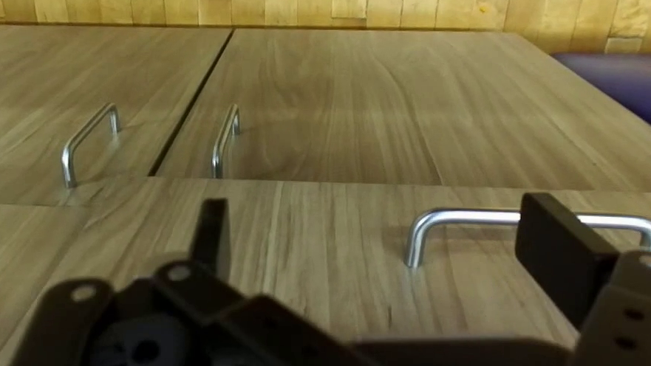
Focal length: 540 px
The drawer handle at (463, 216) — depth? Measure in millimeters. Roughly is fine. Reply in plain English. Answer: The drawer handle at (463, 216) sits 261 mm from the camera.
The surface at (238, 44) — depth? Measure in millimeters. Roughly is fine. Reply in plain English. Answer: The surface at (238, 44) sits 746 mm from the camera.
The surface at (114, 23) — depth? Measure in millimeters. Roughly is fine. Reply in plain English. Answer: The surface at (114, 23) sits 905 mm from the camera.
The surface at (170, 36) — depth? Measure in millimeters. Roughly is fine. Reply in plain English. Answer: The surface at (170, 36) sits 781 mm from the camera.
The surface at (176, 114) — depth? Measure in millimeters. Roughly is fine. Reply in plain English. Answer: The surface at (176, 114) sits 509 mm from the camera.
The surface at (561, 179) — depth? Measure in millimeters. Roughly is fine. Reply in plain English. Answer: The surface at (561, 179) sits 425 mm from the camera.
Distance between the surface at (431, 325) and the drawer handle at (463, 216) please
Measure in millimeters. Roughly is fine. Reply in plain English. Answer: Between the surface at (431, 325) and the drawer handle at (463, 216), the distance is 56 mm.
